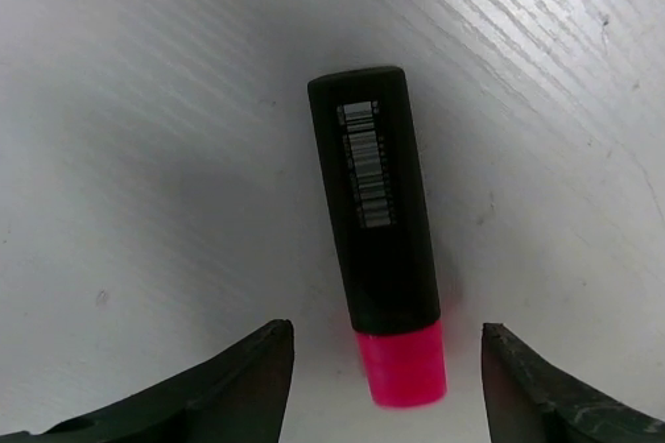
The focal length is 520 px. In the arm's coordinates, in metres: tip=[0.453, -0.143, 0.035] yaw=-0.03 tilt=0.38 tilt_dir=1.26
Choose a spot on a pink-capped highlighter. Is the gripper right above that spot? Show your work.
Pink-capped highlighter: at (358, 106)
Where the gripper would land: (383, 321)
Offset right in the picture ≈ -0.005 m
Offset up in the picture ≈ 0.062 m
Picture right, in the arm's axes = (cos(yaw), sin(yaw)) = (cos(-0.03), sin(-0.03)) = (1.000, -0.030)
Picture up, in the arm's axes = (-sin(yaw), cos(yaw)) = (0.030, 1.000)
Move = offset right * picture right + offset up * picture up = -0.005 * (1.000, -0.030) + 0.062 * (0.030, 1.000) = (-0.003, 0.062) m
Target = tip + move = (0.453, -0.143) + (-0.003, 0.062) = (0.450, -0.081) m
Length of the move = sqrt((-0.003)^2 + 0.062^2) = 0.062 m
Lined up (within 0.02 m)? 0.062 >= 0.02, so no
